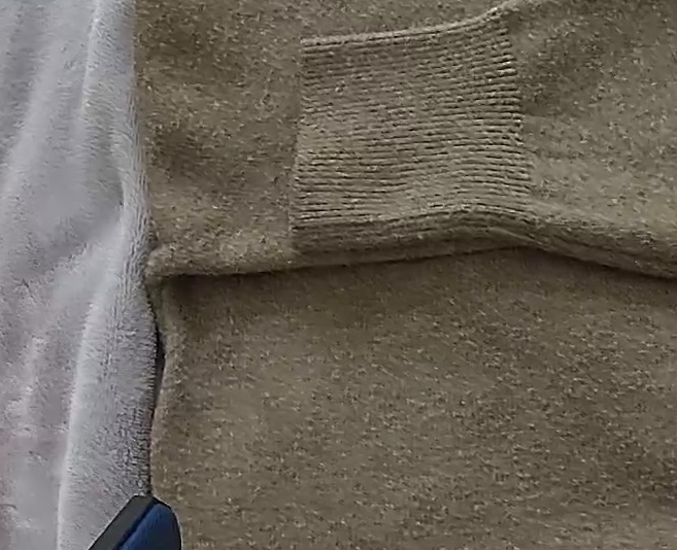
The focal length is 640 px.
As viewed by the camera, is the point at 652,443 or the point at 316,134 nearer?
the point at 652,443

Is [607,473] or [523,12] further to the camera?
[523,12]

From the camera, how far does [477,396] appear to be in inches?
7.19

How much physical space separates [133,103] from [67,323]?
8.6 cm

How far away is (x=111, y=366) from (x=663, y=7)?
0.766 feet

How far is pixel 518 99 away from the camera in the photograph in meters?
0.201

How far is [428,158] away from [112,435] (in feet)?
0.457

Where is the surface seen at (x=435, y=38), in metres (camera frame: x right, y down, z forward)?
(0.032, -0.084, 0.212)

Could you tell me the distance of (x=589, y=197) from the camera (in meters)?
0.184

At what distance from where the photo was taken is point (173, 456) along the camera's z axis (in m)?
0.197

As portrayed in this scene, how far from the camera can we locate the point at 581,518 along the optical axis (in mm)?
165

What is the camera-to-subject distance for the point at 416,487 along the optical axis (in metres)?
0.179

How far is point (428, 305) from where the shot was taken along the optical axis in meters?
0.194

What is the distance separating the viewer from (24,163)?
9.38 inches

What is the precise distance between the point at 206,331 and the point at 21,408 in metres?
0.082

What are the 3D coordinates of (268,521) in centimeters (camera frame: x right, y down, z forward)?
(-2.3, 7.5, 18.6)

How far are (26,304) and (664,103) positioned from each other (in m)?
0.241

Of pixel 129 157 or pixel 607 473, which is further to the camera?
pixel 129 157

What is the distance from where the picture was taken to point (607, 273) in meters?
0.182

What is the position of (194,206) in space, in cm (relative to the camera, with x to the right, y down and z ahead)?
(-5.0, -2.4, 21.7)

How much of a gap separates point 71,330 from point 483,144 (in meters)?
0.156
